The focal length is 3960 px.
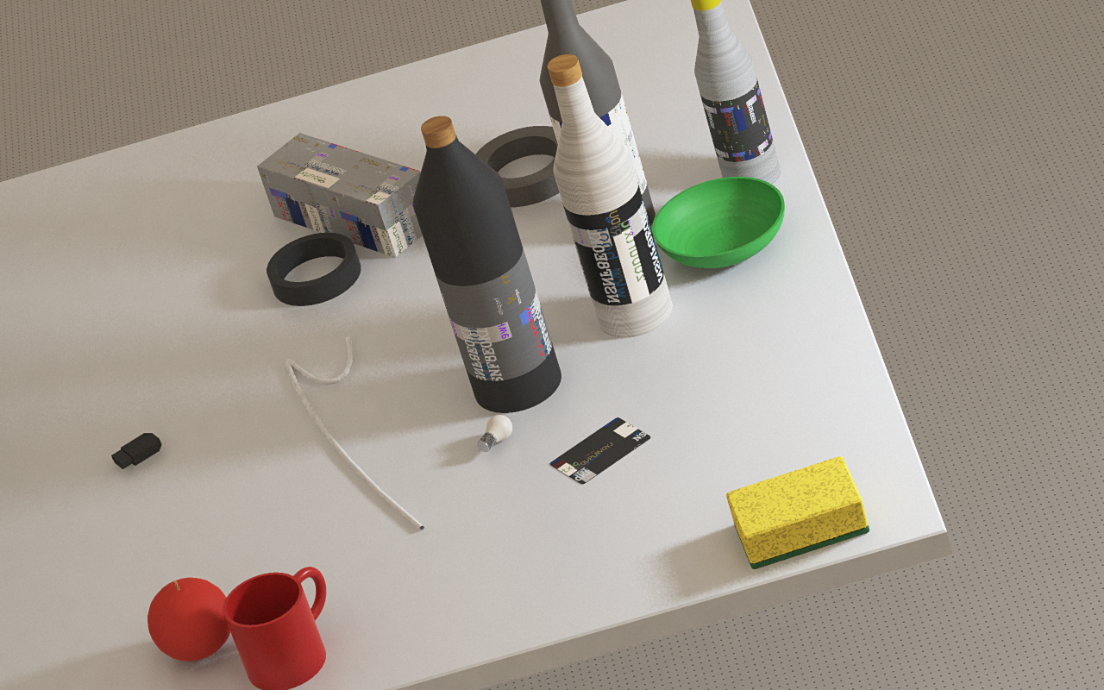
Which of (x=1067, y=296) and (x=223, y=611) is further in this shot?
(x=1067, y=296)

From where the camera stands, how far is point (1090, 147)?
5.540 metres

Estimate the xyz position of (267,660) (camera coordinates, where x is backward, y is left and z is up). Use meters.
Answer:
(-3.569, 0.256, -0.284)

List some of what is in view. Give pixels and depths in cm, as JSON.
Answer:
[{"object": "sponge", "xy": [798, 512], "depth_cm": 354.9}]

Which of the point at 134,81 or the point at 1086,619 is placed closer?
the point at 1086,619

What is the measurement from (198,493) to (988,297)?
5.695ft

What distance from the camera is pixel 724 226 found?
4006 mm

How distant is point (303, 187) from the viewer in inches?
163.73

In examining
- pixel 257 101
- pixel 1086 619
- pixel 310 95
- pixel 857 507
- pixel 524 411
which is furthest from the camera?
pixel 257 101

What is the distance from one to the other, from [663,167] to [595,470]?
0.500 m

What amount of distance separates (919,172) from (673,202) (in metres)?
1.640

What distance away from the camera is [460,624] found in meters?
3.603

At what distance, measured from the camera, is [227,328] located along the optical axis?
4.088m

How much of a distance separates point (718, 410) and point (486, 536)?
0.258 m

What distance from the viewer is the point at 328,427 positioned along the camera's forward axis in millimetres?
3902

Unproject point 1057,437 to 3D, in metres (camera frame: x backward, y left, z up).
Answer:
(-5.040, -0.644, -0.118)

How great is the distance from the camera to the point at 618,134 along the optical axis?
3974 mm

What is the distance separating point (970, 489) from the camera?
196.82 inches
